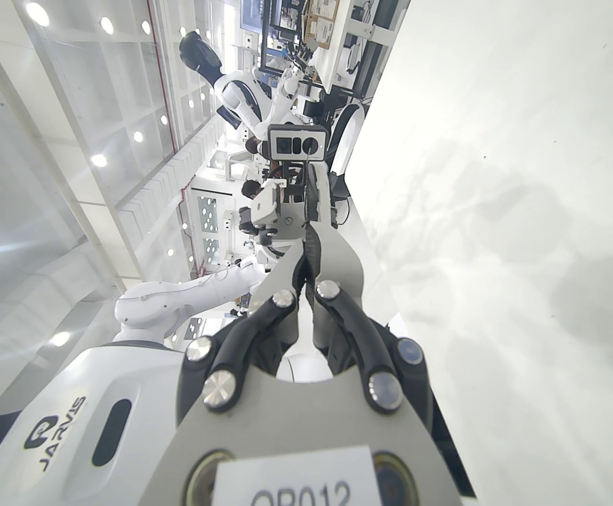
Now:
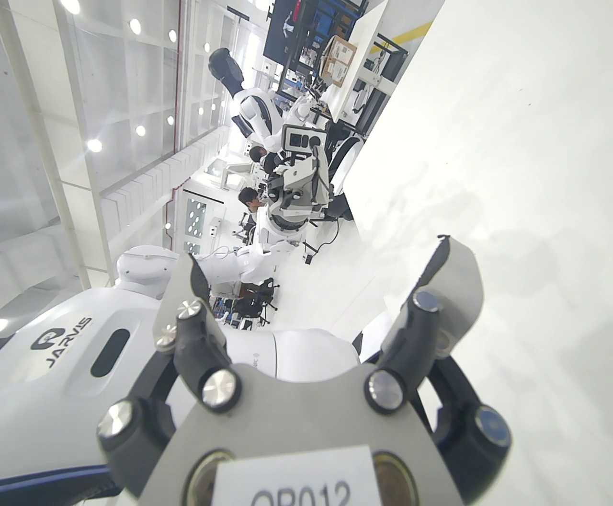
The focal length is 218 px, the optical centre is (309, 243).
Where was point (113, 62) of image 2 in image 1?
[94, 70]
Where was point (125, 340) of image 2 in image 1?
[127, 413]
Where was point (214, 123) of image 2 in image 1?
[207, 114]
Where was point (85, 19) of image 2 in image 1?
[57, 30]
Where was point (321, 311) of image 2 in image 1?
hidden
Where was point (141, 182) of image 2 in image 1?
[150, 189]
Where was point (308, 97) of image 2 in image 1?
[293, 70]
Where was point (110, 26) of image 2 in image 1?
[82, 31]
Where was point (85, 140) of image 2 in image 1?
[89, 156]
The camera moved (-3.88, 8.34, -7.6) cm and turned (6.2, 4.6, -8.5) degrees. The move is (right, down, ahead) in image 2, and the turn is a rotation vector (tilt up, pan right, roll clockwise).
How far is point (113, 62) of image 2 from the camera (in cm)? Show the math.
Same point in image 1: (94, 70)
Lens distortion: too large to triangulate
Depth ≈ 330.0 cm
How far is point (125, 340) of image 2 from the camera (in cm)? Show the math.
Same point in image 1: (127, 413)
Lens distortion: too large to triangulate
Depth ≈ 34.0 cm
